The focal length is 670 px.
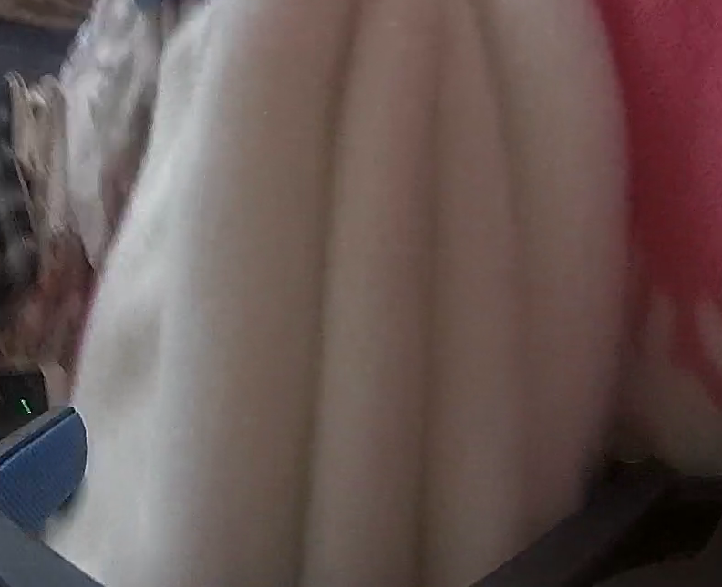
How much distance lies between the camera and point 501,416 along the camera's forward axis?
0.288 feet

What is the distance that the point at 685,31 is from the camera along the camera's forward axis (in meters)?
0.119

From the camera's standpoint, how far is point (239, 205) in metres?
0.084

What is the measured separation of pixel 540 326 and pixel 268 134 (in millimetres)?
44

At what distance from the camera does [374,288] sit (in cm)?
8.6

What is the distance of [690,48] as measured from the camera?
0.387 feet

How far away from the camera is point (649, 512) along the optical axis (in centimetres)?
7.9

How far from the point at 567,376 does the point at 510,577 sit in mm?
34

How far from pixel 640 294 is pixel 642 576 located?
0.073 m

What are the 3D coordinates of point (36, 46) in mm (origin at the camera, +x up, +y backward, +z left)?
(669, -1633, 868)

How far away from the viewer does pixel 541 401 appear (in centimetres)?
9.2

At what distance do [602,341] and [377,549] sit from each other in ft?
0.141

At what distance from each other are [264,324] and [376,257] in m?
0.016

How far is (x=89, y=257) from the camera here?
1.950 ft

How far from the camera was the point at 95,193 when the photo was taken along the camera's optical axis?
0.540 metres

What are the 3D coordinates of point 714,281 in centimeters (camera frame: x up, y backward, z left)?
(0.1, -11.1, -6.3)

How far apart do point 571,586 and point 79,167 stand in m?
0.647

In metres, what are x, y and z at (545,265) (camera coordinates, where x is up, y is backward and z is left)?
(0.004, -0.092, -0.025)
